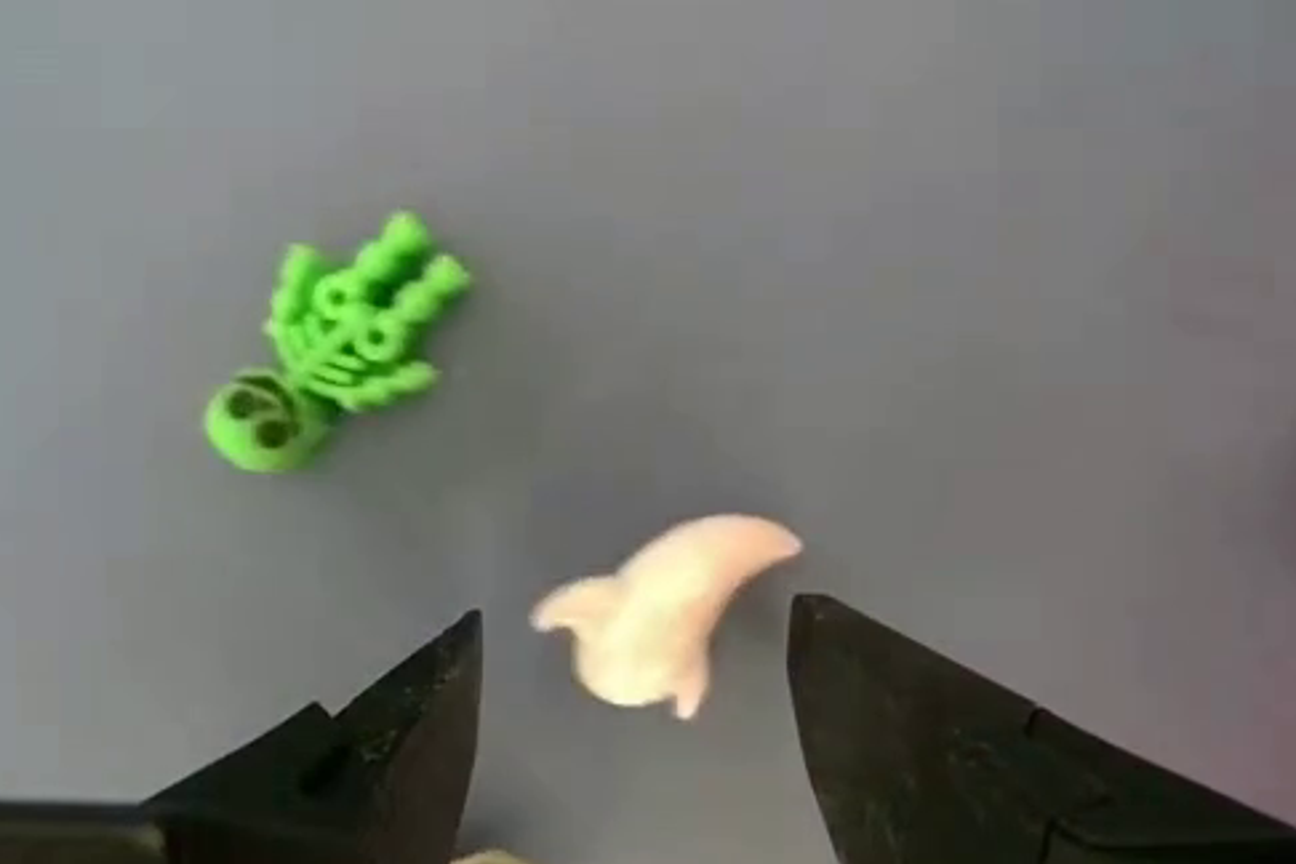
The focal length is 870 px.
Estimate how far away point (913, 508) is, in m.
0.111
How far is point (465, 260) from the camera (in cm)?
10.6
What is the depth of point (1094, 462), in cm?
11.1
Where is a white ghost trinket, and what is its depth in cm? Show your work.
Pixel: (644, 612)
Opposite edges: (595, 692), (706, 519)
Apparent size = √((706 - 595)² + (692 - 519)²) = 206 px
Actual size ≈ 2.5 cm
Depth = focal length × actual size / apparent size = 870 × 2.5 / 206 = 10.6 cm
